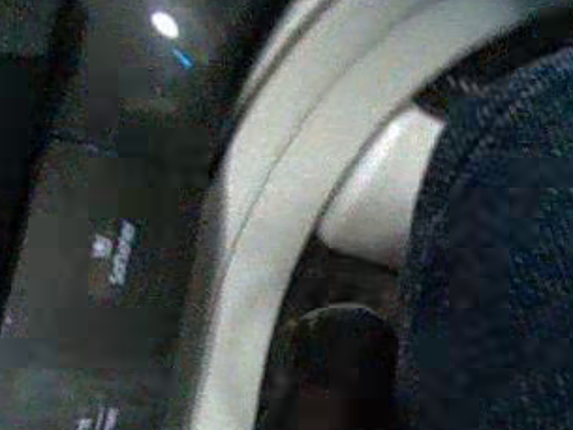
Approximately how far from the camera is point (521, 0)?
38.5 cm

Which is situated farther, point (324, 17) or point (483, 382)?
point (324, 17)

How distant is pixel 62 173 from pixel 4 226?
34 millimetres

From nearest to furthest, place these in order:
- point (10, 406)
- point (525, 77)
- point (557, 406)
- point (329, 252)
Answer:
point (557, 406) < point (525, 77) < point (10, 406) < point (329, 252)

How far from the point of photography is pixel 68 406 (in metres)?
0.374

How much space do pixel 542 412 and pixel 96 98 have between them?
0.338 metres

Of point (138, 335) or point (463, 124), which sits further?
point (138, 335)

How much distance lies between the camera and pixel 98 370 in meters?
0.384

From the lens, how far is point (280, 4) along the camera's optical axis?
384 millimetres

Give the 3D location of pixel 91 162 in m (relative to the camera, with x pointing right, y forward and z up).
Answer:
(-0.090, 0.376, 0.024)

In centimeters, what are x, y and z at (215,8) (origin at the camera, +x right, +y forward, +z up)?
(-3.2, 37.6, 9.7)

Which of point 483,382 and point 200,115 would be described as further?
point 200,115

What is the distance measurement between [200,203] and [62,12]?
0.116 meters

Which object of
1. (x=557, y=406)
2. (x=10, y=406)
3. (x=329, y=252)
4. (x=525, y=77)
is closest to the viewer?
(x=557, y=406)

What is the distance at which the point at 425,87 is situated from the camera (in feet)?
1.468

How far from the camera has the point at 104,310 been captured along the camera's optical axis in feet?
1.264

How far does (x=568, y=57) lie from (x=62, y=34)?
0.314 meters

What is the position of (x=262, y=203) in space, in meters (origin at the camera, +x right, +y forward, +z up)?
(-0.013, 0.448, 0.006)

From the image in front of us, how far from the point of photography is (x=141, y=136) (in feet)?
1.278

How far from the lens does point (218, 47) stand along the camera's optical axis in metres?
0.387

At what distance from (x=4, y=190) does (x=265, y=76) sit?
0.137m

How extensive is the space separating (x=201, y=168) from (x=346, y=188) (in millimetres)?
103

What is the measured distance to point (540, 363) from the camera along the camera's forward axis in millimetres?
61
